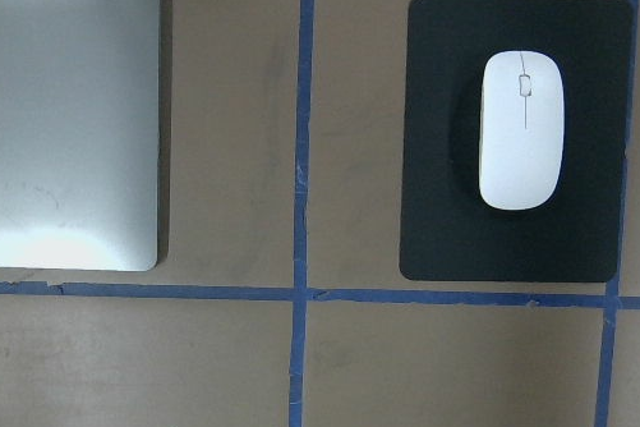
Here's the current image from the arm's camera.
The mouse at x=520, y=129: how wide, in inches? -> 2.3 in
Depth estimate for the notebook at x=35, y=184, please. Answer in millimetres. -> 432 mm
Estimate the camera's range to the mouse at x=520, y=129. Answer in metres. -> 0.410 m
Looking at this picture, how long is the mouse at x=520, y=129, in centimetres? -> 11.1 cm
